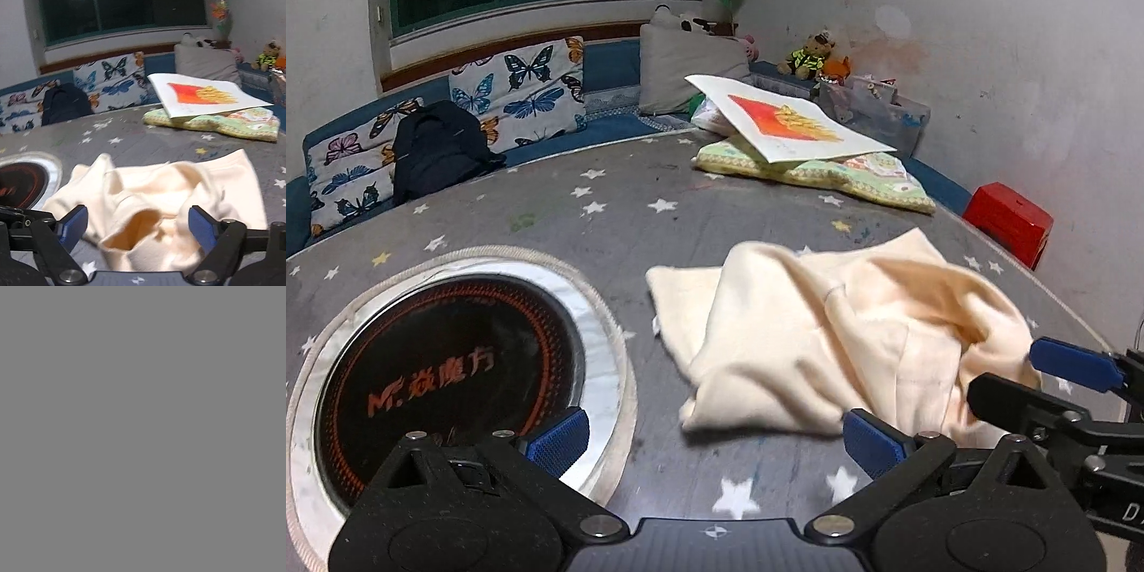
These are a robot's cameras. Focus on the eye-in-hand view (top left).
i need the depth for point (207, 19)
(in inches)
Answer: 101.8 in
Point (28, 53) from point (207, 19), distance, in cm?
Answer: 218.0 cm
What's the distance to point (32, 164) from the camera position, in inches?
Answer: 17.5 in
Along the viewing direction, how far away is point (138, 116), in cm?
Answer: 61.0 cm
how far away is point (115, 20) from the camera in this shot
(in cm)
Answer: 246.7 cm
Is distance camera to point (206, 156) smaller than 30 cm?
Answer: No
